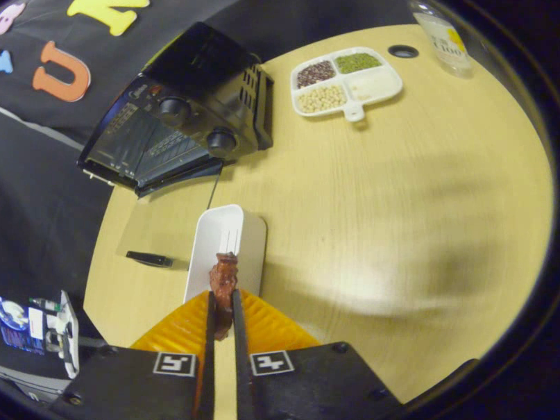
the black toaster oven at (184, 114) camera range (centimeters): 19.8
point (253, 318) z distance from camera (centimeters): 10.5
point (286, 111) rearward offset from point (169, 121) (centimeters): 11.9
depth to the wooden table at (399, 215) (centimeters): 19.4
the long white plate at (229, 232) observed depth (centimeters): 27.0
